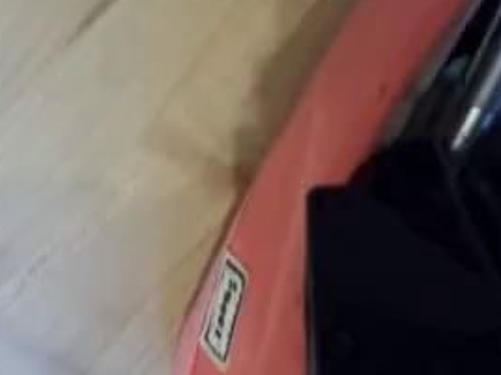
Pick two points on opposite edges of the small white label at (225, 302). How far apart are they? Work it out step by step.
Physical size ≈ 3.4 cm
Endpoints: (212, 358), (236, 260)
Size in pixels = √((236 - 212)² + (358 - 260)²) = 101 px
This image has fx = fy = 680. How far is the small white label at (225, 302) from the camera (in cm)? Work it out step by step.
Depth = focal length × physical size / size in pixels = 680 × 3.4 / 101 = 22.9 cm
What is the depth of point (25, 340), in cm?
27.0
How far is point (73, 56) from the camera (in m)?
0.263
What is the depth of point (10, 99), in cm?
26.1
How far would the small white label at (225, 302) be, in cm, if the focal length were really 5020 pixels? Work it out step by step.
Depth = focal length × physical size / size in pixels = 5020 × 3.4 / 101 = 169.0 cm
